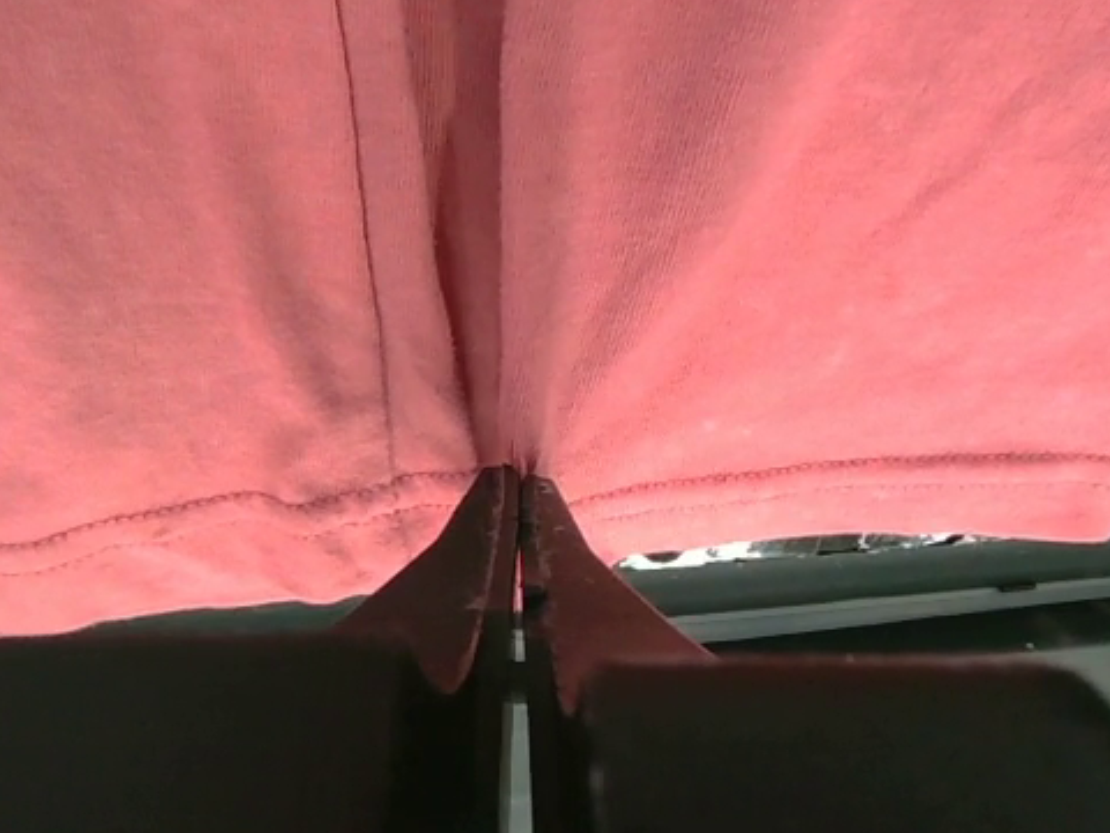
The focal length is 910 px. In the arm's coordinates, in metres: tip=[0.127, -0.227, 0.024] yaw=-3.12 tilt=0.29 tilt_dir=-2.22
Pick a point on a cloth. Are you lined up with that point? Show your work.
Cloth: pixel (269, 177)
Going straight down, the gripper lands at: (512, 463)
Gap right in the image: about -0.034 m
Gap up in the image: about 0.052 m
Image right, in the arm's axes = (cos(yaw), sin(yaw)) = (cos(-3.12), sin(-3.12)) = (-1.000, -0.022)
Image up, in the arm's axes = (-sin(yaw), cos(yaw)) = (0.022, -1.000)
Move = gap right * image right + gap up * image up = -0.034 * (-1.000, -0.022) + 0.052 * (0.022, -1.000) = (0.035, -0.051) m
Target = tip + move = (0.127, -0.227) + (0.035, -0.051) = (0.162, -0.278) m
Length of the move = sqrt(0.035^2 + (-0.051)^2) = 0.062 m
Lined up (within 0.02 m)? 0.062 >= 0.02, so no
